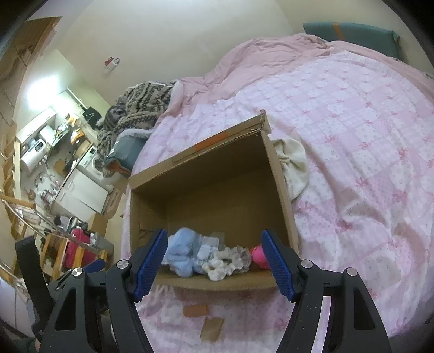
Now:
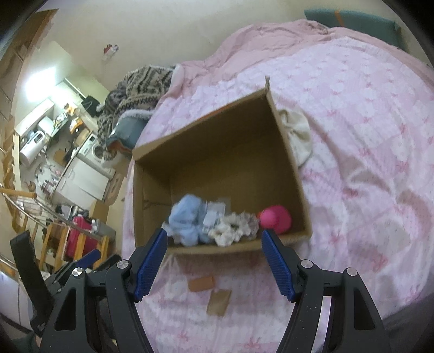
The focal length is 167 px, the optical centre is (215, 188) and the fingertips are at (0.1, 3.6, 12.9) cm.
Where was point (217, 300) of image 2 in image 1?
[210, 326]
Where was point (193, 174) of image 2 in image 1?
[189, 204]
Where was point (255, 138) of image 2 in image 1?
[250, 171]
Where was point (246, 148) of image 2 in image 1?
[241, 181]
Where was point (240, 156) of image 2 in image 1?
[235, 189]
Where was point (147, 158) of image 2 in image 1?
[143, 188]
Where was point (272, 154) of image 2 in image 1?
[265, 189]
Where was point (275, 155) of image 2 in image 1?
[270, 189]
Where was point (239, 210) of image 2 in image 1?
[232, 245]
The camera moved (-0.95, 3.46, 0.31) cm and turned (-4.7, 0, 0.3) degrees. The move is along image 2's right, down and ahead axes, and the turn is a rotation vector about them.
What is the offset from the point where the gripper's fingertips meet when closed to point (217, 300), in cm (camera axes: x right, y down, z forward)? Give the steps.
Same point in image 1: (210, 326)
Lens distortion: too large to triangulate
Estimated depth: about 22.1 cm
Right of the camera: about 0.3 cm
Down from the camera: about 17.7 cm
From the fingertips = (right, down, depth) - fingertips = (0.3, 17.7, 22.1) - (0.1, 3.6, 12.9) = (0.2, 14.1, 9.2) cm
Between the fingers? no
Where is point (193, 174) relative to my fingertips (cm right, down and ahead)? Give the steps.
Same point in image 1: (189, 204)
Lens distortion: small
Corrected for the turn = (189, 204) rotated by (4.7, 0, -0.3) degrees = (189, 190)
Parallax in y = 190 - 174 = 16 px
Pixels from centre = 190 - 188 = 2 px
Depth = (focal length * move down - pixels from centre * move ahead) / parallax = (167 * 3.46 - 2 * 0.31) / 16 = (577.82 - 0.62) / 16 = 577.2 / 16 = 36.1 cm
Right of the camera = (x - centre x) * depth / focal length = (193 - 215) * 36.1 / 167 = -4.8 cm
Down from the camera = (y - centre y) * depth / focal length = (174 - 188) * 36.1 / 167 = -3.0 cm
From the fingertips = (right, down, depth) - fingertips = (-4.8, -3.0, 36.1) - (0.1, 3.6, 12.9) = (-4.9, -6.6, 23.2) cm
Between the fingers? no
